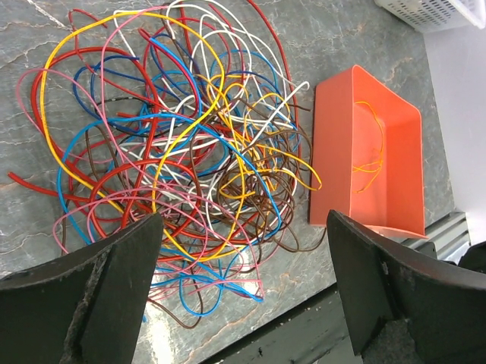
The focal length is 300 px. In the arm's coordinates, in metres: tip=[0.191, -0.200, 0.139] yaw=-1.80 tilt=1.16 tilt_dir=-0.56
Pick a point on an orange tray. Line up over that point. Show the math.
Orange tray: at (348, 136)
Spot straight below the gripper: (153, 226)
Error right in the picture ≈ 0.199 m
Error up in the picture ≈ 0.103 m
Picture right, in the arm's axes = (cos(yaw), sin(yaw)) = (cos(-1.80), sin(-1.80)) = (-0.227, -0.974)
Picture up, in the arm's axes = (-sin(yaw), cos(yaw)) = (0.974, -0.227)
Move = error right × picture right + error up × picture up = 0.199 × (-0.227, -0.974) + 0.103 × (0.974, -0.227) = (0.055, -0.217) m
New position = tip + move = (0.191, -0.200) + (0.055, -0.217) = (0.246, -0.417) m
Distance to move = √(0.055² + (-0.217)²) = 0.224 m
Lined up already (within 0.02 m)? 0.224 ≥ 0.02, so no
